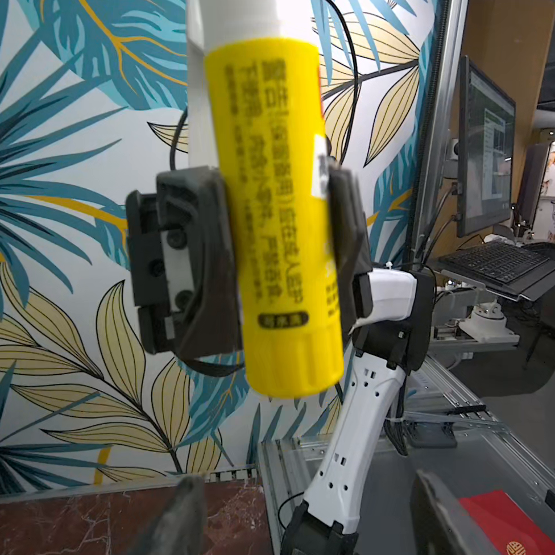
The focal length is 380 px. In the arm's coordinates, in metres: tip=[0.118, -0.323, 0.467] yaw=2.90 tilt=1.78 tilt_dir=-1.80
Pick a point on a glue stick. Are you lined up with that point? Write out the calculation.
Glue stick: at (276, 217)
Spot straight below the gripper: (306, 489)
Offset right in the image ~ -0.010 m
Offset up in the image ~ -0.004 m
Image right, in the arm's axes = (cos(yaw), sin(yaw)) = (cos(2.90), sin(2.90)) = (-0.971, 0.239)
Image up, in the arm's axes = (-sin(yaw), cos(yaw)) = (-0.239, -0.971)
Move = offset right * image right + offset up * image up = -0.010 * (-0.971, 0.239) + (-0.004) * (-0.239, -0.971) = (0.011, 0.001) m
Target = tip + move = (0.118, -0.323) + (0.011, 0.001) = (0.129, -0.322) m
Length of the move = sqrt(0.011**2 + 0.001**2) = 0.011 m
Lined up (within 0.02 m)? 0.011 < 0.02, so yes
